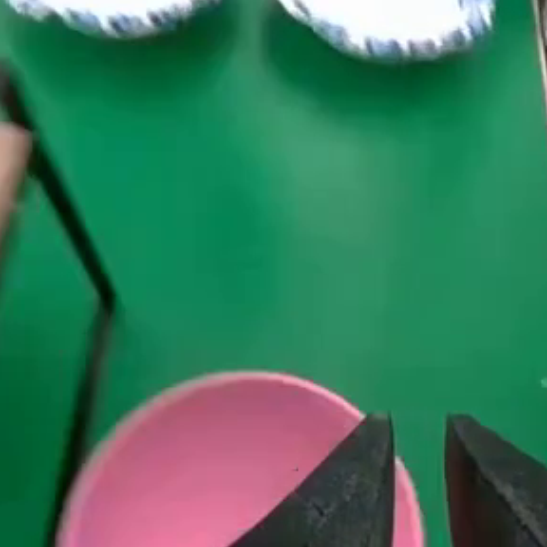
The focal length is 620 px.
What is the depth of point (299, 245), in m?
0.401
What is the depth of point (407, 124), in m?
0.459
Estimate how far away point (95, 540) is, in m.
0.259
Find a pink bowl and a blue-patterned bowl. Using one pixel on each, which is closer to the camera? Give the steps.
Pink bowl: pixel (204, 458), depth ≈ 30.8 cm
Blue-patterned bowl: pixel (403, 16), depth ≈ 49.9 cm
Depths: 30.8 < 49.9
Closer to the camera: pink bowl
